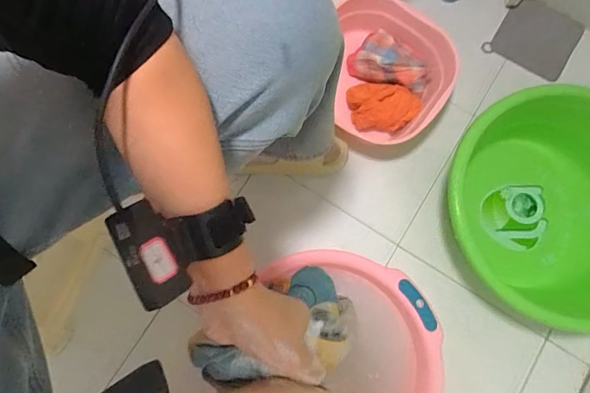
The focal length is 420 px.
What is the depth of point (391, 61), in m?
0.755
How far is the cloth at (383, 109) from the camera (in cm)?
80.3
